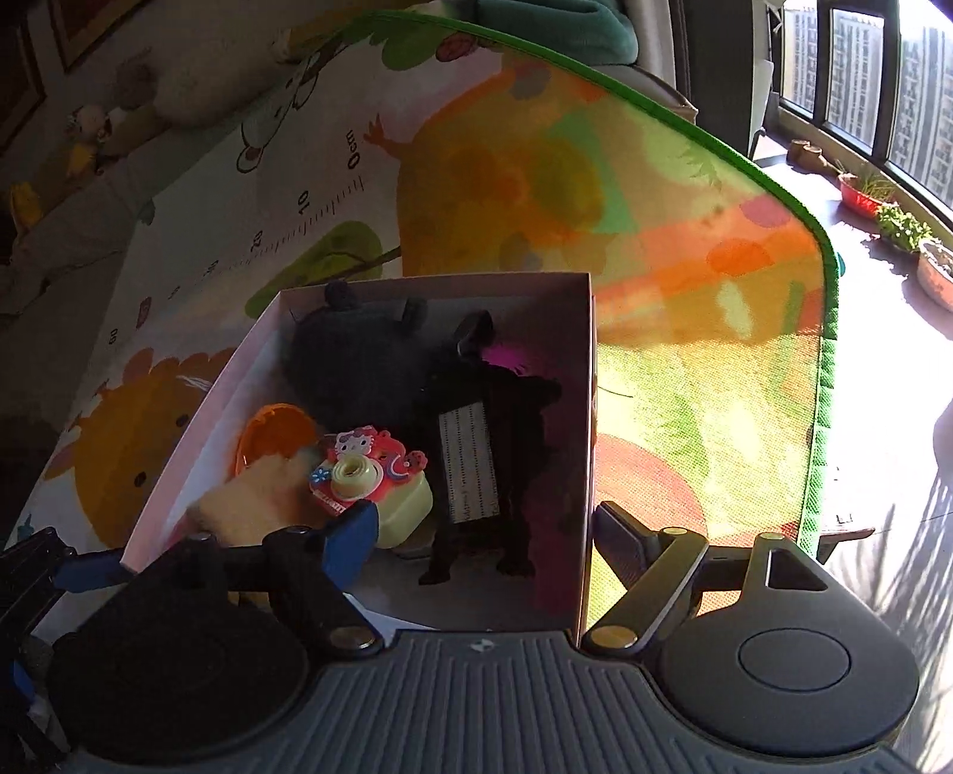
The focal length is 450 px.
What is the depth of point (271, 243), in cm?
48.5
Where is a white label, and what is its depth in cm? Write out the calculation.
Location: (471, 471)
Endpoints: (459, 408), (476, 519)
Size in the image = sqrt((476 - 459)^2 + (519 - 408)^2) = 112 px
True size: about 4.9 cm
Distance = focal length * true size / size in the image = 450 * 4.9 / 112 = 19.7 cm
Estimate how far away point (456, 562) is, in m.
0.180
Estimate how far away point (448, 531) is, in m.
0.176
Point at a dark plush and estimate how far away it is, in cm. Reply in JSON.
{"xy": [364, 358], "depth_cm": 21.5}
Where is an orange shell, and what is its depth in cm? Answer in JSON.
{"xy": [274, 441], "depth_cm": 19.0}
